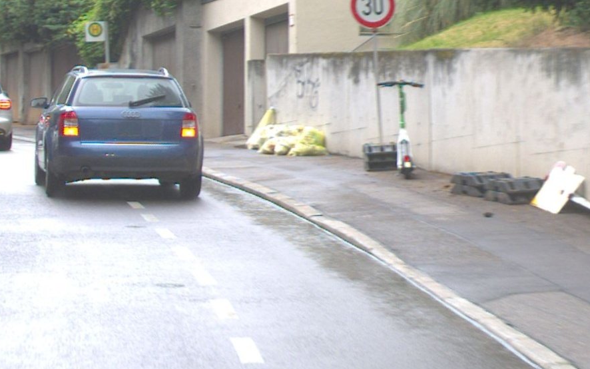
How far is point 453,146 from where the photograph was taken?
91.9ft

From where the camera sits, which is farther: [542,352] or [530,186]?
[530,186]

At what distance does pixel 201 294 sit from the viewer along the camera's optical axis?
1549 centimetres

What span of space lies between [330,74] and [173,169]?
459 inches

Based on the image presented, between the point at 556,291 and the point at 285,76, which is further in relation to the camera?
the point at 285,76

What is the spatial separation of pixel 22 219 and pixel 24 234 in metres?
1.77

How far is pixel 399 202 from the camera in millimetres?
22785

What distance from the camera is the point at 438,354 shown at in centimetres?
1244

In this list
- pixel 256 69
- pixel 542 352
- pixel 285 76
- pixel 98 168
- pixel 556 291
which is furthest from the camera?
pixel 256 69

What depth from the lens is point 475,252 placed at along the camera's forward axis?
18141 mm

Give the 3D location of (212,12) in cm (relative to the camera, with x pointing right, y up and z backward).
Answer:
(-171, 355, -4726)

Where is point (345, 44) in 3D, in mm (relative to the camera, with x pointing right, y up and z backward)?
(903, 2490, -40863)

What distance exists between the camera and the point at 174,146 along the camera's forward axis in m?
24.4

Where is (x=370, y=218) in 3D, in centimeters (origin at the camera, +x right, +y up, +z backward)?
(70, -31, -2127)

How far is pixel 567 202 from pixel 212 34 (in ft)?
86.5

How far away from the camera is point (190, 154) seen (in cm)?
2442

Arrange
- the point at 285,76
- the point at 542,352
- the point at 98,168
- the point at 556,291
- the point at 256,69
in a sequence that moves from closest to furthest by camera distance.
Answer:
the point at 542,352, the point at 556,291, the point at 98,168, the point at 285,76, the point at 256,69

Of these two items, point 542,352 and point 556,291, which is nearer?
point 542,352

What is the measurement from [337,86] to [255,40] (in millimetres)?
10897

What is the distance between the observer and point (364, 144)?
3333cm

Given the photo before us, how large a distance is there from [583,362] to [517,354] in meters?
0.56

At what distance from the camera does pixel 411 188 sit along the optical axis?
81.4 feet

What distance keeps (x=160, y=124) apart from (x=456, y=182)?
3593 mm
